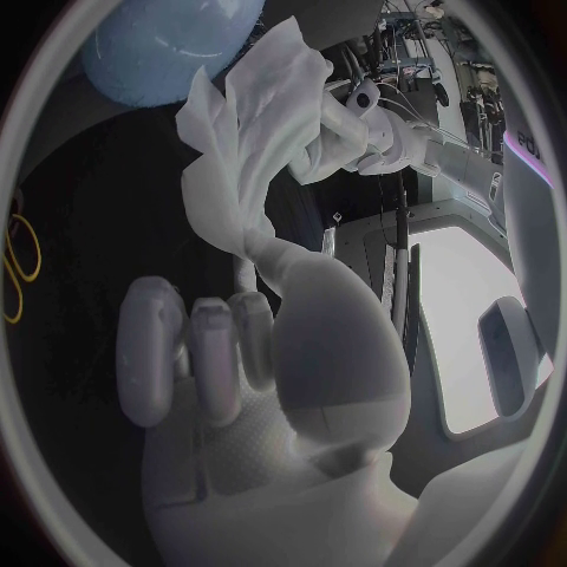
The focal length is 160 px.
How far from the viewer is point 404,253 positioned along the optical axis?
455 millimetres
